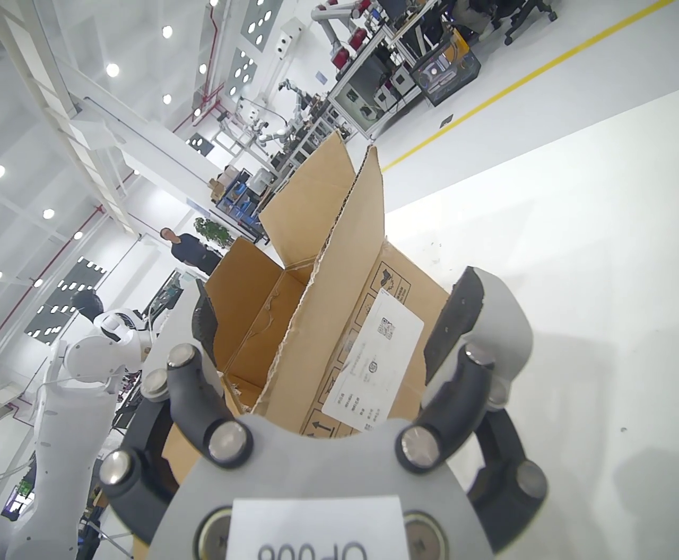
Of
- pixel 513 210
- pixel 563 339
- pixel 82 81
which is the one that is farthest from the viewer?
pixel 82 81

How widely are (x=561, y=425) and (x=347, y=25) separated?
15.033ft

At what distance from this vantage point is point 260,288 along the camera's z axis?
19.81 inches

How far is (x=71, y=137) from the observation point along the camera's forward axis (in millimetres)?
4367

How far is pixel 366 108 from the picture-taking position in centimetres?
326.0

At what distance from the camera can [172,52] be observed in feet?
17.83

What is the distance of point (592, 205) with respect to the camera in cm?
26.2

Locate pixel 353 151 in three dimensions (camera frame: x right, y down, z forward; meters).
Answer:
(0.393, -2.004, 4.155)

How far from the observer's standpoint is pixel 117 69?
14.912 feet

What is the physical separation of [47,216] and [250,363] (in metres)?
7.79

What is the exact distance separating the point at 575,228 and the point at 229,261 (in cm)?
52.3

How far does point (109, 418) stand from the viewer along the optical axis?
0.42m

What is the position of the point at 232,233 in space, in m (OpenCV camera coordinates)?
(-2.301, -0.927, 6.036)

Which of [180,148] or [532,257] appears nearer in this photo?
[532,257]

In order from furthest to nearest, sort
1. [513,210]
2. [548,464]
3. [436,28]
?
[436,28] → [513,210] → [548,464]

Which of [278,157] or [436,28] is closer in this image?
[436,28]

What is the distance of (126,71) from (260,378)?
23.694 ft

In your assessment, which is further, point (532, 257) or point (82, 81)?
point (82, 81)

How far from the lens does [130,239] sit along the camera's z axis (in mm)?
6877

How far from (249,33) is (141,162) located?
4.07 m

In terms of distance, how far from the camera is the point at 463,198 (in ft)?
1.47

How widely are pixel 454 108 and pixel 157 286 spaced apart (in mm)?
7556

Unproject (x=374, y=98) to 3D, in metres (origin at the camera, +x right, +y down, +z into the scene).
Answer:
(0.568, -2.177, 3.092)
